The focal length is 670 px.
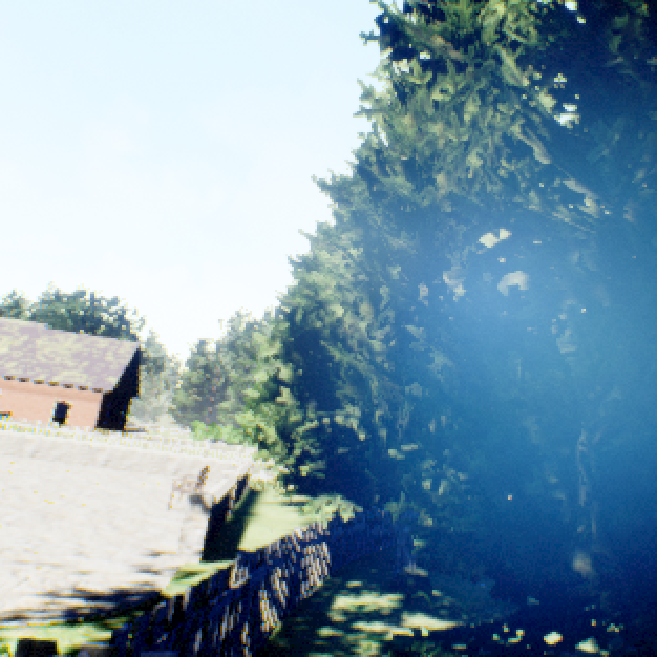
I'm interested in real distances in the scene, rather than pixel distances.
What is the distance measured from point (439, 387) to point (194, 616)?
2.24m

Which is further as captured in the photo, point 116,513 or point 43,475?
point 43,475

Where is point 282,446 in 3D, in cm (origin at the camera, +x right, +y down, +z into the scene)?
(-62, 175, 1081)

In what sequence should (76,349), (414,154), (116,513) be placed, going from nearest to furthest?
(414,154) → (116,513) → (76,349)

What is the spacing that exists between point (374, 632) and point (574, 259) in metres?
5.99

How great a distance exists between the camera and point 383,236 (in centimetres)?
1165

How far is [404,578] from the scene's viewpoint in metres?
11.1

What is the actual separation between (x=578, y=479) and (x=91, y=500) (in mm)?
15146

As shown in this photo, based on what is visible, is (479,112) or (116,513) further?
(116,513)

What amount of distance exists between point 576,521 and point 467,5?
10.4 metres

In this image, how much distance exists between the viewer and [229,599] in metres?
5.78

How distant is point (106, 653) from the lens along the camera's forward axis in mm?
2609

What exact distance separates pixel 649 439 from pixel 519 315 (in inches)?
51.2

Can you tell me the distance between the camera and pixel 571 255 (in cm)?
481

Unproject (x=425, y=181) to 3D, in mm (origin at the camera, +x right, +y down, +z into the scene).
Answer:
(1716, -2570, 11255)

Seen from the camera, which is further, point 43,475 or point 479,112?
point 43,475

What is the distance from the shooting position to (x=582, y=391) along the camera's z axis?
3635 mm

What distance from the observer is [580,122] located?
5708 mm

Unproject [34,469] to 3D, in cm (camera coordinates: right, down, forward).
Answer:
(-891, 419, 2288)

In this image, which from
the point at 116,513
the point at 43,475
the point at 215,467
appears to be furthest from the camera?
the point at 215,467

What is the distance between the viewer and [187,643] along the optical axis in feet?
16.0

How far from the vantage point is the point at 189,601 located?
469cm

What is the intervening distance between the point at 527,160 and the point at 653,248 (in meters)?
7.05
